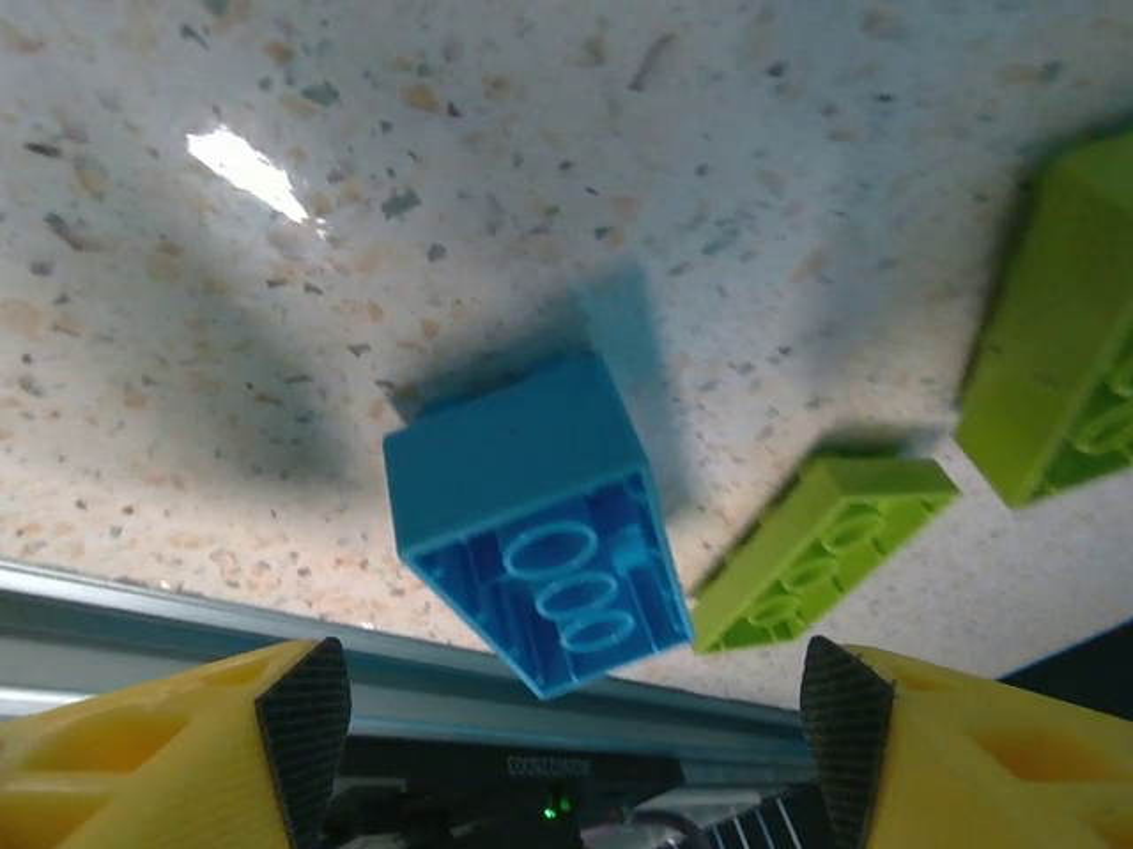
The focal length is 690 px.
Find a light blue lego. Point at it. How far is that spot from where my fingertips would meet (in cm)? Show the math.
Where the fingertips would meet: pixel (575, 676), depth: about 9.3 cm
Light blue lego: pixel (531, 513), depth: about 8.9 cm
Forward = object depth - fingertip depth = 8.9 - 9.3 = -0.4 cm
Right of the fingertips: about -0.6 cm
Down from the fingertips: about -2.3 cm
Distance = sqrt(forward^2 + right^2 + down^2) = sqrt((-0.4)^2 + (-0.6)^2 + (-2.3)^2) = 2.4 cm
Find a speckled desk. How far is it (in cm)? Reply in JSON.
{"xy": [531, 140], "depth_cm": 7.2}
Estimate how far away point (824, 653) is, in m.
0.09
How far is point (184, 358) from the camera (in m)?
0.08
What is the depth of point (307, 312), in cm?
8.0
